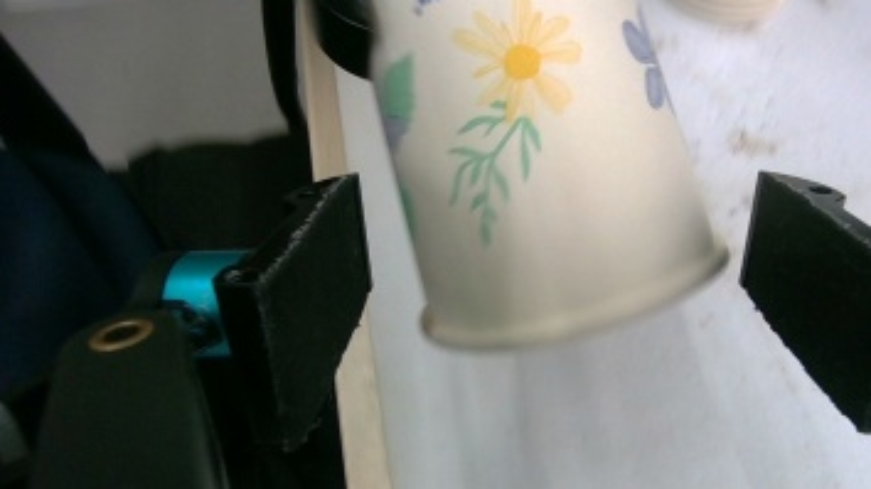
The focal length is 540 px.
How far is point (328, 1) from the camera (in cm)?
10.0
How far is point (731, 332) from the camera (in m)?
0.197
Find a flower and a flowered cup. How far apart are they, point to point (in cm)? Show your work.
Flower: at (520, 50), depth ≈ 8.7 cm
Flowered cup: at (559, 227), depth ≈ 8.7 cm
Difference across the image ≈ 3.0 cm
Depth difference = 8.7 − 8.7 = 0.0 cm
Distance = √(difference across the image² + depth difference²) = √(3.0² + 0.0²) = 3.0 cm
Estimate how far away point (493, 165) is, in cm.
8.8
